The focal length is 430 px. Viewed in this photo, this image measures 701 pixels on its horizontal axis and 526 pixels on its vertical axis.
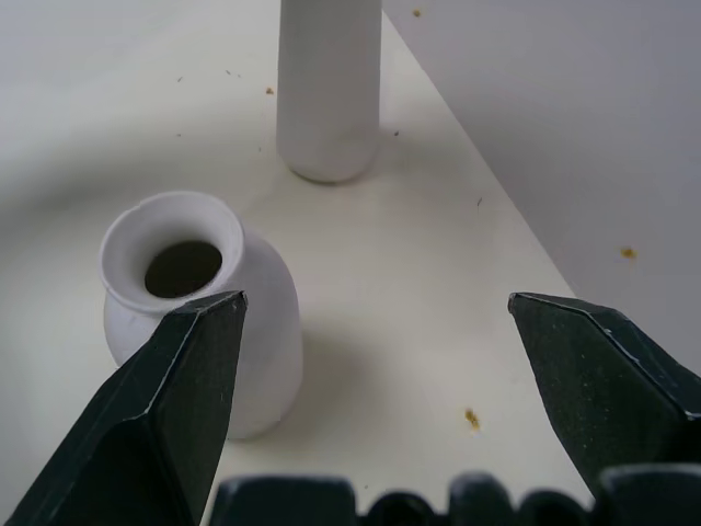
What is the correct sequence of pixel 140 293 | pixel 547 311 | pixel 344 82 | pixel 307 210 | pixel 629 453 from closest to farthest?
pixel 629 453
pixel 547 311
pixel 140 293
pixel 344 82
pixel 307 210

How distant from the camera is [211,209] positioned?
0.151 metres

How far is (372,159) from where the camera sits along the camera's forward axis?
1.144 ft

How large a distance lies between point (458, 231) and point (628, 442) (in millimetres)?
261

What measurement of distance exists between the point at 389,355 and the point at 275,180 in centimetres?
15.8

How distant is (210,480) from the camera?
0.247 ft

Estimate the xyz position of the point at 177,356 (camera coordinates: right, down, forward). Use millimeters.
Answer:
(-26, 14, 67)

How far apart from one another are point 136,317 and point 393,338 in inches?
6.43

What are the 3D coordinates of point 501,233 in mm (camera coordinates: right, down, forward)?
(114, -22, 321)

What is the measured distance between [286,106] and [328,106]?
33mm

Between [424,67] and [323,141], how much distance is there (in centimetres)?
18.1

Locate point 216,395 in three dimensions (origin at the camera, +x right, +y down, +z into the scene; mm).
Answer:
(-24, 25, 81)

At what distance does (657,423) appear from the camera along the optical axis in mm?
61

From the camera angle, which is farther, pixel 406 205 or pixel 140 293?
pixel 406 205

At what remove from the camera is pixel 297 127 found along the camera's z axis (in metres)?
0.295

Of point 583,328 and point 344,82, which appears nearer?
point 583,328

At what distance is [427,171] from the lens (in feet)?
1.141

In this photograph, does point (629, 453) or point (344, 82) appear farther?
point (344, 82)

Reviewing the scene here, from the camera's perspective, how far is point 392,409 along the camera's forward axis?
246 millimetres

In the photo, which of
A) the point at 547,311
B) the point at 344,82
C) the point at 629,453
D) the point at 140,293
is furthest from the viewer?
the point at 344,82

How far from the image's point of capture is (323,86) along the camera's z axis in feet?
0.866

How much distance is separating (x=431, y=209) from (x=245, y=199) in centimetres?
13.8

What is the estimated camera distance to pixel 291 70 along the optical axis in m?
0.265
